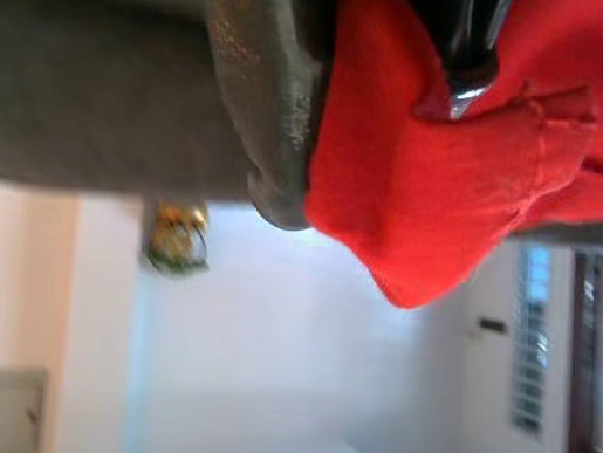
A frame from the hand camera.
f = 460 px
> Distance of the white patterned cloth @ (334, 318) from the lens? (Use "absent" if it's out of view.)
absent
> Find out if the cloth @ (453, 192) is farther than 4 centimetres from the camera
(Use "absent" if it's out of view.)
yes
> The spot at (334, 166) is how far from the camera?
Estimated at 6.0 centimetres.
